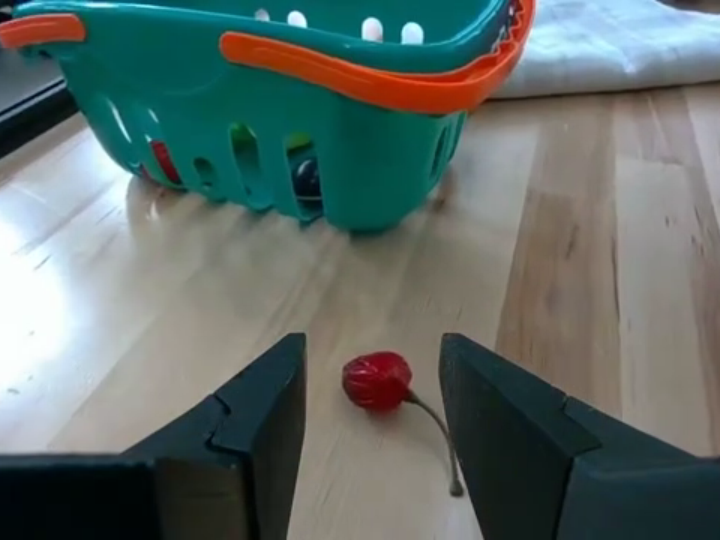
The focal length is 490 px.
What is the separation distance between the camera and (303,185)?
0.230m

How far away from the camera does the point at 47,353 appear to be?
7.43 inches

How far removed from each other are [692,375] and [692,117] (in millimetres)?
217

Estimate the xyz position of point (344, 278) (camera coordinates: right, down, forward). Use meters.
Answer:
(-0.007, 0.004, 0.216)

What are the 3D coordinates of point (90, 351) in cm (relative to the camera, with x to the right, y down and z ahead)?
(-10.8, 3.3, 18.9)

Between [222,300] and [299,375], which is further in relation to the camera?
[222,300]

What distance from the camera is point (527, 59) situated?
0.332 meters

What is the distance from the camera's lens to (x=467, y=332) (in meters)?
0.192

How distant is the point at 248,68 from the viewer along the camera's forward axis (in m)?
0.172

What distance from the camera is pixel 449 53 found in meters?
0.168

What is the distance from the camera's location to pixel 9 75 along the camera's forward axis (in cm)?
275.2

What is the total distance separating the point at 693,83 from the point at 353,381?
1.132 feet

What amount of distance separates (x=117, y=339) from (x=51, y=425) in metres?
0.039

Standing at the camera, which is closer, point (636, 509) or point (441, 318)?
point (636, 509)

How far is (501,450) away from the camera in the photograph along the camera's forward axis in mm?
77

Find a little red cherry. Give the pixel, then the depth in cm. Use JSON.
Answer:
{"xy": [378, 381], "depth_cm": 15.7}

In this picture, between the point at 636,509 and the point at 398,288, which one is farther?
the point at 398,288

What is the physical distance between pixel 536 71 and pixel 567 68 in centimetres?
2.2
